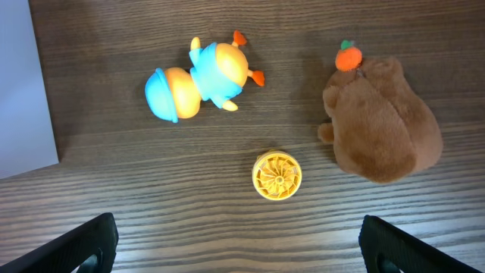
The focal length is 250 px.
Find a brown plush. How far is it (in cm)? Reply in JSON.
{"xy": [383, 133], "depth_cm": 18.9}
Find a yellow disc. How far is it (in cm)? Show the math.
Position in the image: (276, 170)
Endpoints: (252, 175), (301, 175)
Size in the image = 301 - 252 = 49 px
True size ~ 5.0 cm
Distance from the camera = focal length * true size / size in the image = 250 * 5.0 / 49 = 25.5 cm
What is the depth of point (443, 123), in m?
0.27
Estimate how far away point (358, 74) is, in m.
0.21
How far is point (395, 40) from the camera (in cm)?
26.5
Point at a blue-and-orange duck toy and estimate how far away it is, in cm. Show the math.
Position in the image: (177, 89)
Endpoints: (145, 88), (248, 67)
Size in the image = sqrt((248 - 145)**2 + (88 - 67)**2) = 105 px
True size ~ 9.8 cm
Distance from the camera = focal length * true size / size in the image = 250 * 9.8 / 105 = 23.3 cm
